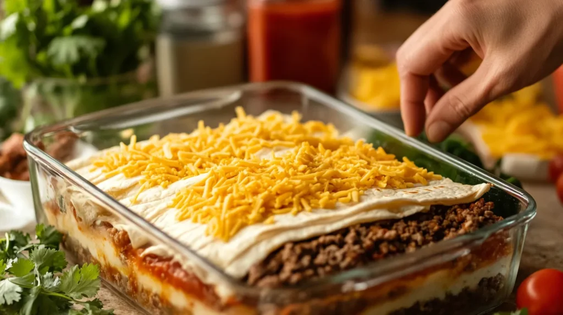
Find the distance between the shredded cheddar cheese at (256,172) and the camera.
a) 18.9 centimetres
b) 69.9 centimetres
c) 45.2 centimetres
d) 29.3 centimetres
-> b
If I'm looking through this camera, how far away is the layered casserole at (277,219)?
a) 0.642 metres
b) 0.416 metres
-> a
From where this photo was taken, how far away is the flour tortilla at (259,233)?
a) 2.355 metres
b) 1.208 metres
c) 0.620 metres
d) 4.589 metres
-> c
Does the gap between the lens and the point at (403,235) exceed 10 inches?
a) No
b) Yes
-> b
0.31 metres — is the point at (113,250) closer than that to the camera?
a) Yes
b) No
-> b
